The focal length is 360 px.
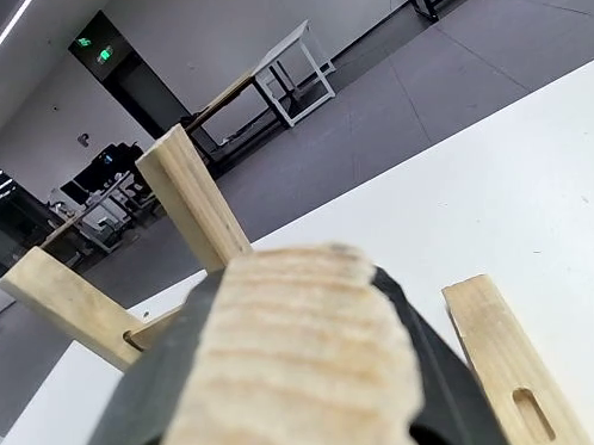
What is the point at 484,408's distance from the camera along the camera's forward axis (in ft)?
0.211

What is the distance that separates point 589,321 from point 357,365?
0.221 metres

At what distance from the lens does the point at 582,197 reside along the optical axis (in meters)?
0.268

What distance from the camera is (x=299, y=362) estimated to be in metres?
0.061

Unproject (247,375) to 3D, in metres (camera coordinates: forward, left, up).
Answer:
(0.060, 0.008, -0.025)

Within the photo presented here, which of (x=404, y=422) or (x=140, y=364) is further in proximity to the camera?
(x=140, y=364)

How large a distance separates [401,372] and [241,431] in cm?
2.8

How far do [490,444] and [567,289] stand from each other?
0.224 m

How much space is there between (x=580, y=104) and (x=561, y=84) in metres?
0.044

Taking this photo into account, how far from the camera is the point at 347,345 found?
2.52 inches

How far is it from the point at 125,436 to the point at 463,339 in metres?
0.191

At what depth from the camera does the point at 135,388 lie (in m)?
0.070

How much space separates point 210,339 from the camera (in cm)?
6.8

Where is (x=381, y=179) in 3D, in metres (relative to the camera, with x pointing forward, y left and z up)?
(0.460, -0.108, 0.055)

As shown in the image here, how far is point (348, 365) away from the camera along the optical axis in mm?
61

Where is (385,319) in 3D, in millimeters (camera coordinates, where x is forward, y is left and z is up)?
(69, -17, -19)

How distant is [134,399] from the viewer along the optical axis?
0.068 m

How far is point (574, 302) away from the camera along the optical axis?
0.220m

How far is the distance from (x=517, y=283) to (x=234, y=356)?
257mm
